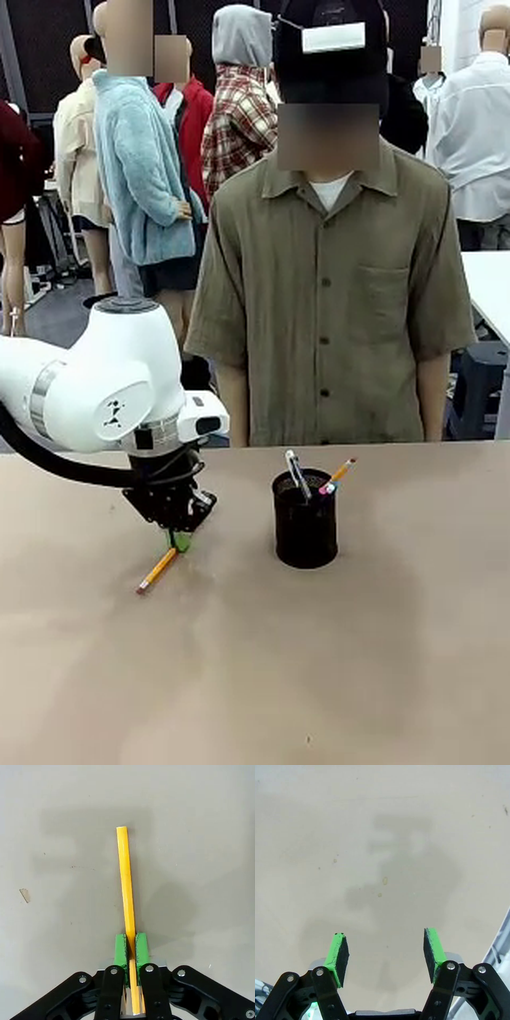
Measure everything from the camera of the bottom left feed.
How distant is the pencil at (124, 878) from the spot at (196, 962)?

9.9 centimeters

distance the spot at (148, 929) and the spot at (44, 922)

8.5 centimeters

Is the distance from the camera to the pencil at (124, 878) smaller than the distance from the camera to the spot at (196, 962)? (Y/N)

Y

